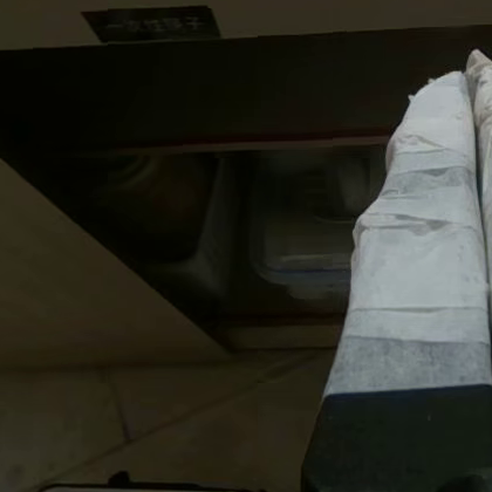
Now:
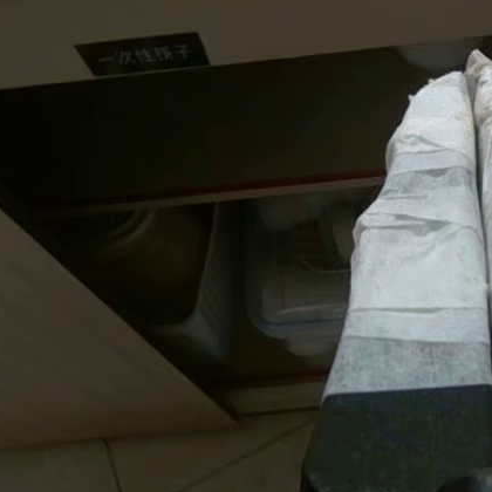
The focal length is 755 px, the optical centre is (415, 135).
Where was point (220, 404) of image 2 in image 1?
[218, 340]
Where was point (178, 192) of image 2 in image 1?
[185, 140]
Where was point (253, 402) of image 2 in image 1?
[252, 339]
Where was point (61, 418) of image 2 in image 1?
[65, 346]
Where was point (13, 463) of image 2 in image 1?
[18, 382]
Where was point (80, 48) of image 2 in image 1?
[87, 15]
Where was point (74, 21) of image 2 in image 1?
out of view
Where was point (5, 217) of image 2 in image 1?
[9, 169]
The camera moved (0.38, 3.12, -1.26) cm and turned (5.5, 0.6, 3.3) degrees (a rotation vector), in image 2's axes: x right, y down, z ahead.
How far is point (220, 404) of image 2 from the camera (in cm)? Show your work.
In image 1: (218, 340)
Lens distortion: small
With the camera's turn undone = (218, 340) rotated by (-5.5, -0.6, -3.3) degrees = (218, 433)
Disparity in y = 433 − 404 = 29 px
Pixels from centre = 433 − 135 = 298 px
Depth = (focal length × move down − pixels from centre × move ahead) / disparity = (755 × 3.12 − 298 × (-1.26)) / 29 = (2355.6 − (-375.48)) / 29 = 2731.08 / 29 = 94.2 cm
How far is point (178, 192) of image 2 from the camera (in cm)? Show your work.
In image 1: (185, 140)
Lens distortion: small
With the camera's turn undone = (185, 140) rotated by (-5.5, -0.6, -3.3) degrees = (178, 226)
Disparity in y = 226 − 192 = 34 px
Pixels from centre = 226 − 135 = 91 px
Depth = (focal length × move down − pixels from centre × move ahead) / disparity = (755 × 3.12 − 91 × (-1.26)) / 34 = (2355.6 − (-114.66)) / 34 = 2470.26 / 34 = 72.7 cm
